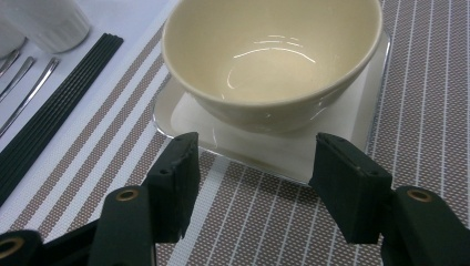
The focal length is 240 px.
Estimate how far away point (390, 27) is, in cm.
20.9
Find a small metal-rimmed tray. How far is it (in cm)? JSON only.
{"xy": [279, 154], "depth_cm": 16.8}
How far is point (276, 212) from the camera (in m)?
0.150
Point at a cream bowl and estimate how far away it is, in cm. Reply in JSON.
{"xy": [265, 58], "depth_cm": 19.4}
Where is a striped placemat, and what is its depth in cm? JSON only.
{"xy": [263, 224], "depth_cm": 14.8}
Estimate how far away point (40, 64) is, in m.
0.266
